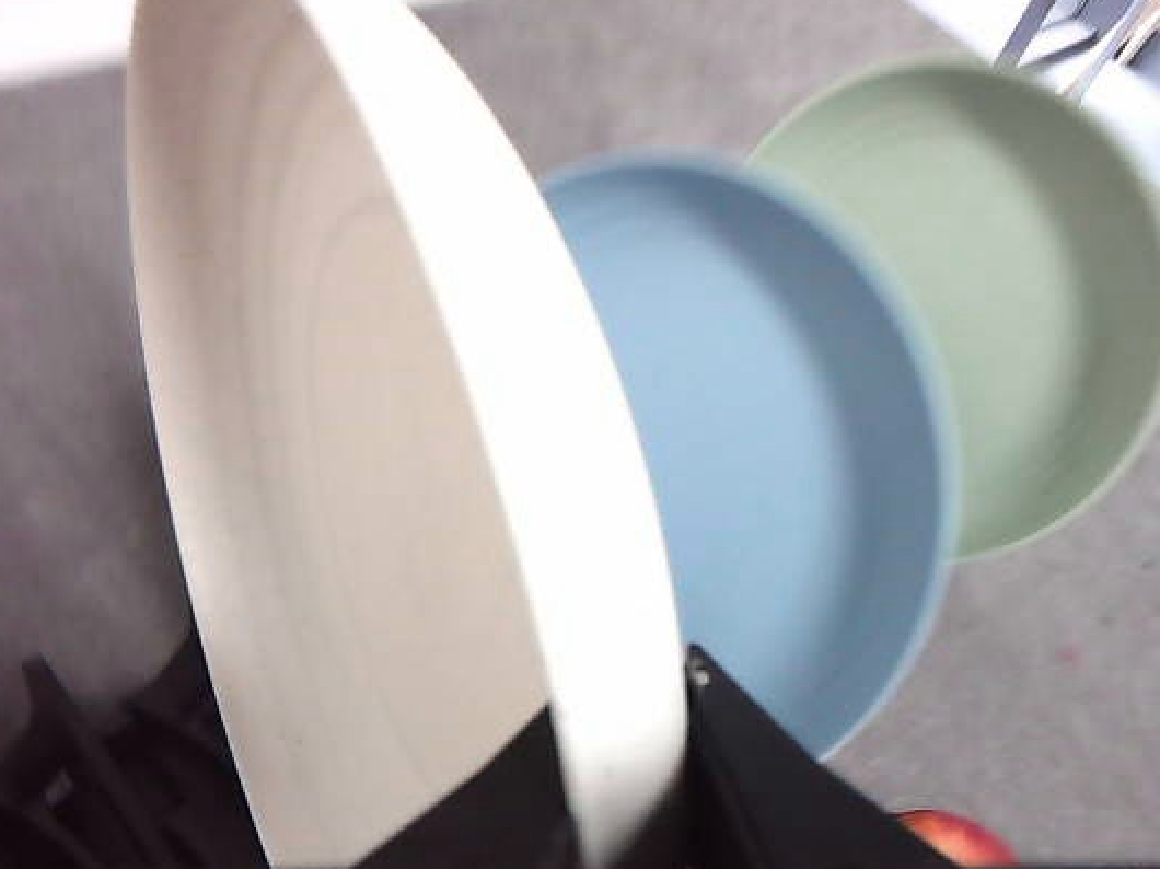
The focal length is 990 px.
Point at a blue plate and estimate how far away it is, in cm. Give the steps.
Position in the image: (789, 456)
Endpoints: (696, 162), (868, 711)
Size in pixels = √((868 - 696)² + (711 - 162)²) = 575 px
Physical size ≈ 16.2 cm
Distance from the camera = focal length · physical size / size in pixels = 990 · 16.2 / 575 = 27.9 cm
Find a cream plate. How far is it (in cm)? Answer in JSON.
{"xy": [375, 480], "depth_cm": 18.9}
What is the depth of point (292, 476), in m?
0.223
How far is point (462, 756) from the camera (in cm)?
18.4
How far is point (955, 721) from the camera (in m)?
0.414
